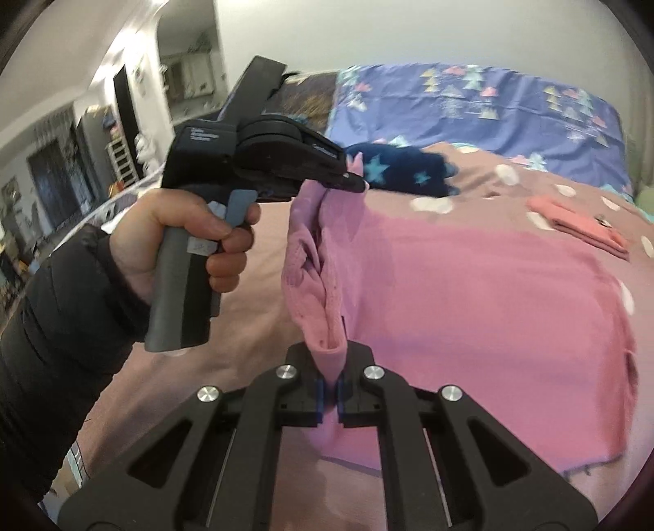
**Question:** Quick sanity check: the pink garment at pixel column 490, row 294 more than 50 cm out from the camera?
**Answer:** no

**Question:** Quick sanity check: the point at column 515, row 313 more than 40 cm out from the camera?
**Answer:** no

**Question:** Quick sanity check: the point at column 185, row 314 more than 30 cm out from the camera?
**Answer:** no

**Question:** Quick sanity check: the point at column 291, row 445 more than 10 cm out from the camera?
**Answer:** yes

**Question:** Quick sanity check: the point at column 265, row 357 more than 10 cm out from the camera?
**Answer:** yes

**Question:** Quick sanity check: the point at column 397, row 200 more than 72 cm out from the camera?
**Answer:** no

